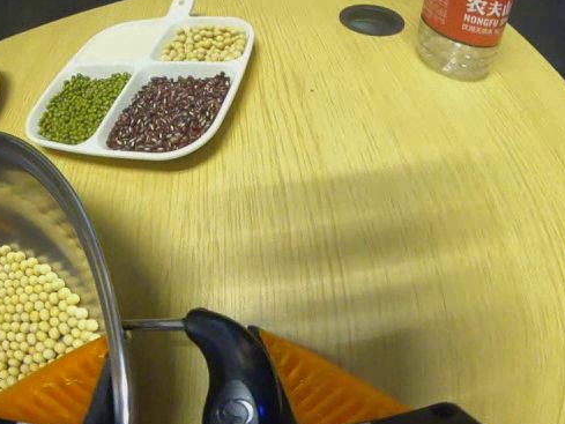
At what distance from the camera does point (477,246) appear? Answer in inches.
It's roughly 6.8 in from the lens.
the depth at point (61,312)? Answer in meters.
About 0.155 m.
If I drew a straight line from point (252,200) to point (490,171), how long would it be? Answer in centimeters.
Around 14.2 cm.
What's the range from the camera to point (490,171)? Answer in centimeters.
Point (490,171) sits about 19.5 cm away.
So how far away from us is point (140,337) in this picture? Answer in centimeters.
16.0 cm.
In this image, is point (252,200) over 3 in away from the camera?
Yes.
